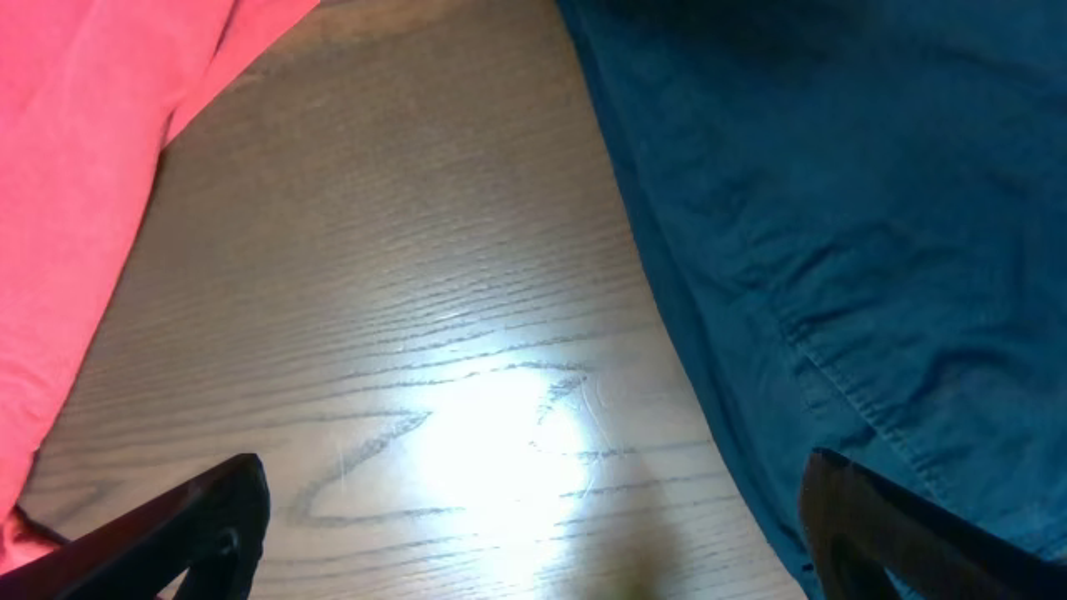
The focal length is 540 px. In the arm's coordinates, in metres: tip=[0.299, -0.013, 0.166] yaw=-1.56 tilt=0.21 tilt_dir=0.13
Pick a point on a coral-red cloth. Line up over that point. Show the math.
Coral-red cloth: at (117, 65)
Spot straight below the gripper: (540, 287)
Error right in the image ≈ -0.197 m
Error up in the image ≈ 0.104 m
Image right, in the arm's axes = (cos(yaw), sin(yaw)) = (cos(-1.56), sin(-1.56)) = (0.011, -1.000)
Image up, in the arm's axes = (-sin(yaw), cos(yaw)) = (1.000, 0.011)
Move = error right * image right + error up * image up = -0.197 * (0.011, -1.000) + 0.104 * (1.000, 0.011) = (0.102, 0.198) m
Goal = tip + move = (0.299, -0.013) + (0.102, 0.198) = (0.401, 0.185) m
Length of the move = sqrt(0.102^2 + 0.198^2) = 0.223 m
Already lined up (within 0.02 m)? 0.223 >= 0.02, so no
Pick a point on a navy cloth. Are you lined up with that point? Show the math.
Navy cloth: at (836, 130)
Spot straight below the gripper: (540, 287)
Error right in the image ≈ 0.124 m
Error up in the image ≈ 0.074 m
Image right, in the arm's axes = (cos(yaw), sin(yaw)) = (cos(-1.56), sin(-1.56)) = (0.011, -1.000)
Image up, in the arm's axes = (-sin(yaw), cos(yaw)) = (1.000, 0.011)
Move = error right * image right + error up * image up = 0.124 * (0.011, -1.000) + 0.074 * (1.000, 0.011) = (0.075, -0.123) m
Goal = tip + move = (0.299, -0.013) + (0.075, -0.123) = (0.374, -0.136) m
Length of the move = sqrt(0.075^2 + (-0.123)^2) = 0.144 m
Lined up (within 0.02 m)? 0.144 >= 0.02, so no
